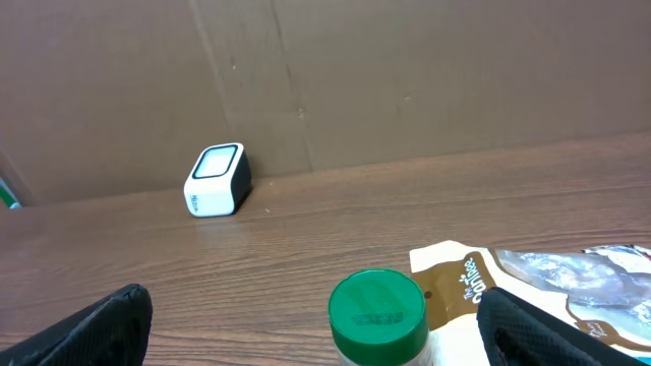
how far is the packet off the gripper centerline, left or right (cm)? 20.6 centimeters right or so.
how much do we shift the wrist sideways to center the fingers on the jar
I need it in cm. 3.6 centimeters right, roughly.
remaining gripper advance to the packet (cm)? Still 12.8 centimeters.
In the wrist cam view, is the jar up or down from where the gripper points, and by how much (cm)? Looks like 9.5 centimeters down.
